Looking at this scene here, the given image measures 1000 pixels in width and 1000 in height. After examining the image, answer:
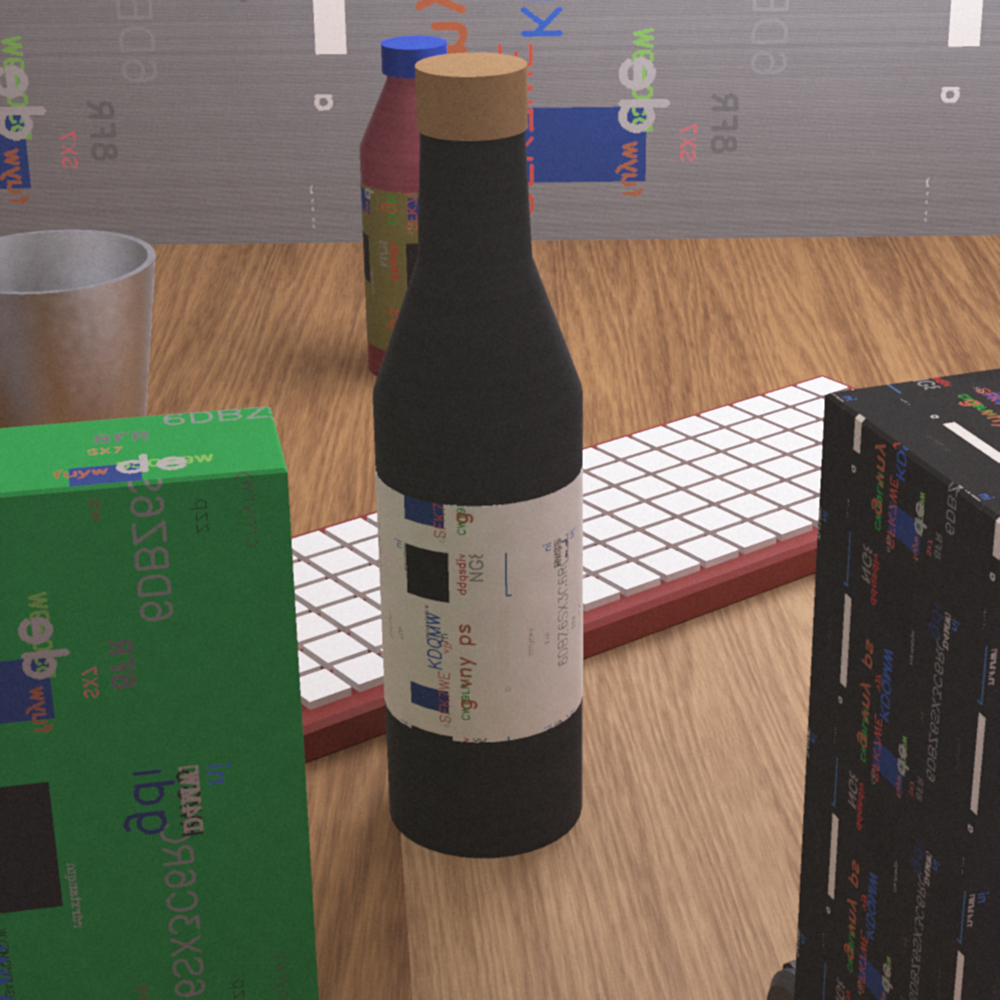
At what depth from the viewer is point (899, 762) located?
41.4cm

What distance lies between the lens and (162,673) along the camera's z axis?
467 mm

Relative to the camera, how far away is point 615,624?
750mm

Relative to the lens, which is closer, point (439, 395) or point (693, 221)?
point (439, 395)

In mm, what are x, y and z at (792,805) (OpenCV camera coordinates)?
(91, 95, 660)

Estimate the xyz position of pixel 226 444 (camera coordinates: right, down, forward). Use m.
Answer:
(-0.060, -0.012, 0.467)

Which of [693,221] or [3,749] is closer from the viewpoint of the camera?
[3,749]

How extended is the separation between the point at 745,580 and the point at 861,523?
371 mm

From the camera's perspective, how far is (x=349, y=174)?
3.924ft

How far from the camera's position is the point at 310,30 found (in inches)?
45.81

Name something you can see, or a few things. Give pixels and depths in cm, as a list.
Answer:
- cup (74, 329): 83.5 cm

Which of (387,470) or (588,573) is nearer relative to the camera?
(387,470)

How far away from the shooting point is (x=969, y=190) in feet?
3.926

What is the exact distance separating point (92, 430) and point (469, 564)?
150mm

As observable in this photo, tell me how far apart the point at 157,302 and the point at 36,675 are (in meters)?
0.677

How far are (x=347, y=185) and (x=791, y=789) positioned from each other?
0.620m

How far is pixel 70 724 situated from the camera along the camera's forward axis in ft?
1.536

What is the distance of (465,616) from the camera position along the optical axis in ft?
1.978
